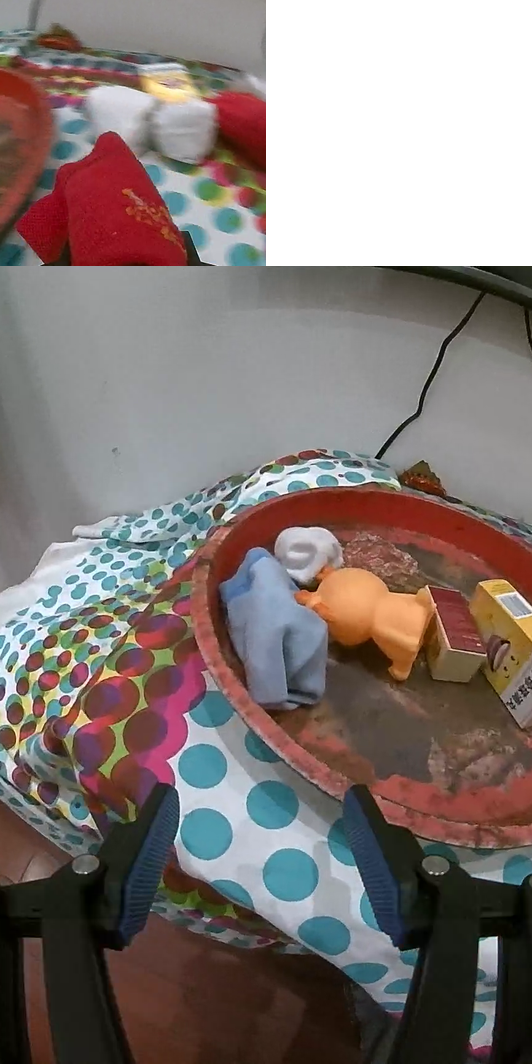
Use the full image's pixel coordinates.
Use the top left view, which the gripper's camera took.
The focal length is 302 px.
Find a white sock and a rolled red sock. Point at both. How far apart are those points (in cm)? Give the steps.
White sock: pixel (155, 120), depth ~ 24.6 cm
Rolled red sock: pixel (257, 129), depth ~ 23.2 cm
Gap in the image plane ~ 8.4 cm
Depth gap = 24.6 - 23.2 = 1.4 cm
Distance = sqrt(gap in the image plane**2 + depth gap**2) = sqrt(8.4**2 + 1.4**2) = 8.5 cm
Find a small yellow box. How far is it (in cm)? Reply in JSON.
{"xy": [167, 80], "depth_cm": 31.4}
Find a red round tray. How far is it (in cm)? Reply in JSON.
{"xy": [13, 207], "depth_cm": 19.9}
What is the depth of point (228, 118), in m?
0.260
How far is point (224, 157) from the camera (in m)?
0.272
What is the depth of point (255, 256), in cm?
20.0
